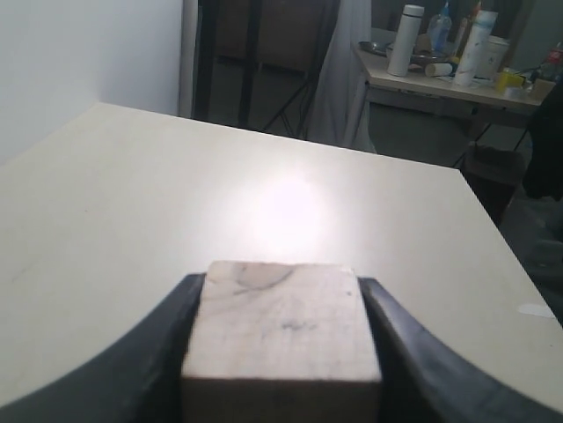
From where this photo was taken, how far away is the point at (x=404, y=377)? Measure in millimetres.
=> That's 75 mm.
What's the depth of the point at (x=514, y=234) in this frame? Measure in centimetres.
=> I'd estimate 203.4 cm.
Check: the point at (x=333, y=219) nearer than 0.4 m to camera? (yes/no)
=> no
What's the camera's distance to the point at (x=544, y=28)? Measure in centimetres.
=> 293.8 cm from the camera.
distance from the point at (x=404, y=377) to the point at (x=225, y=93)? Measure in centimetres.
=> Best guess: 308.5 cm.
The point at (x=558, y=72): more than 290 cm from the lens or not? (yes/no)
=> no
